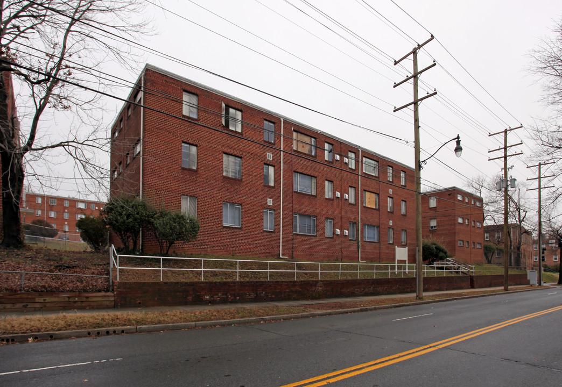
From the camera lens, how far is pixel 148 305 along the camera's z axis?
13.1m

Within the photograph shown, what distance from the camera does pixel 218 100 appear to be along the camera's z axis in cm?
2283

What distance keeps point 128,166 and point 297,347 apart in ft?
57.3

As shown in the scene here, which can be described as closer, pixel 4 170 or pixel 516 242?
pixel 4 170

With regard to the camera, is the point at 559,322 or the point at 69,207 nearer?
the point at 559,322

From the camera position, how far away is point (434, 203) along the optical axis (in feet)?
178

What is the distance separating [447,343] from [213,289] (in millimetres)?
8712

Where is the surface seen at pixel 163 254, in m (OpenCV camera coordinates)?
(-5.64, 2.93, 18.52)

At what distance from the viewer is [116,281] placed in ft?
41.4

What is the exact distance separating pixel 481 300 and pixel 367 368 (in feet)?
61.9

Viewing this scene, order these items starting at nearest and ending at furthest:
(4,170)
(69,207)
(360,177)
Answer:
1. (4,170)
2. (360,177)
3. (69,207)

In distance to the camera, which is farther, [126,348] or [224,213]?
[224,213]

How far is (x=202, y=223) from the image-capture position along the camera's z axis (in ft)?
69.3

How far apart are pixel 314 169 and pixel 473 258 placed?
37.9 meters

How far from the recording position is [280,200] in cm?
2573

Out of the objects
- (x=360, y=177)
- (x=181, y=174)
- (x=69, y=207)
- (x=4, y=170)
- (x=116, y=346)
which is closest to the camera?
(x=116, y=346)

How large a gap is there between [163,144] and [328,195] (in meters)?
14.0

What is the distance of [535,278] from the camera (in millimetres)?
41906

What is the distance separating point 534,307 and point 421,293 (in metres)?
4.93

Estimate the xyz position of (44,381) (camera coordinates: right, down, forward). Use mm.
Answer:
(-3527, 2804, 5758)

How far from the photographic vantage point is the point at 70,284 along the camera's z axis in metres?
12.4

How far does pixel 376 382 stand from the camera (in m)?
5.84

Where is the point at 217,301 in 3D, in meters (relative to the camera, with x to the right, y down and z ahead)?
(-2.42, 4.16, 14.80)
